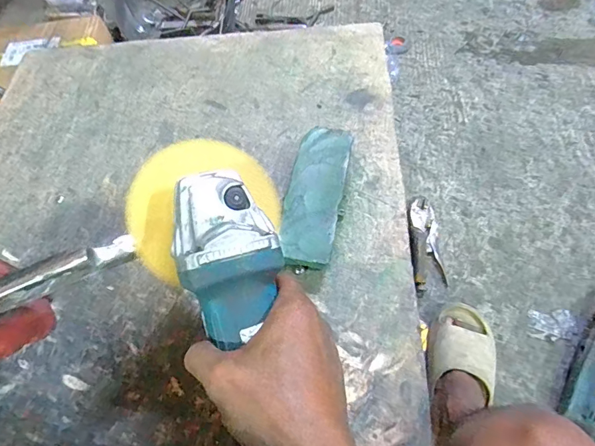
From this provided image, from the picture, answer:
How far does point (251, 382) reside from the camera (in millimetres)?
244

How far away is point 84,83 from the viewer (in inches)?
26.33

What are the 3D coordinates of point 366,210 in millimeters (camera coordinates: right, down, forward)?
(82, -15, 499)

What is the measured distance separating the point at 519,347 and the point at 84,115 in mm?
879

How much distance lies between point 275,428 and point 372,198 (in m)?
0.326

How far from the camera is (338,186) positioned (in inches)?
18.96

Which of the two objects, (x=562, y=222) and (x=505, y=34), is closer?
(x=562, y=222)

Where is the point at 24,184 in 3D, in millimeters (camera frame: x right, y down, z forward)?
(-370, -53, 572)

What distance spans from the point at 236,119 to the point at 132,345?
0.322m

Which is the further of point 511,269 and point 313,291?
point 511,269

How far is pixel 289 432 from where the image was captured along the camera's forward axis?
229mm

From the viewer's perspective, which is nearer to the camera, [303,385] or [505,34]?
[303,385]

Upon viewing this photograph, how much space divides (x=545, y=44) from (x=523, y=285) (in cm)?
82.9

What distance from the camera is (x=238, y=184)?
305 mm

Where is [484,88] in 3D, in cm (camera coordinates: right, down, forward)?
(52.8, -38.0, 118.9)

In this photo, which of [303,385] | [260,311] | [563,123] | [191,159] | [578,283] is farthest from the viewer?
[563,123]

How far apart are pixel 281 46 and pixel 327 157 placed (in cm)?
25.5

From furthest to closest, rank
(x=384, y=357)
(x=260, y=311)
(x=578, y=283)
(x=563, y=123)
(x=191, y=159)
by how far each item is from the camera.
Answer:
(x=563, y=123), (x=578, y=283), (x=384, y=357), (x=191, y=159), (x=260, y=311)

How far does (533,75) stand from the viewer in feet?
3.981

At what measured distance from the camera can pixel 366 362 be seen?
41.7cm

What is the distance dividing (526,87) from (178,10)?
113.4 cm

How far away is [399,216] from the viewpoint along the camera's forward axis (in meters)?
0.492

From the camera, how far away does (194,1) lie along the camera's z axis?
4.674 feet
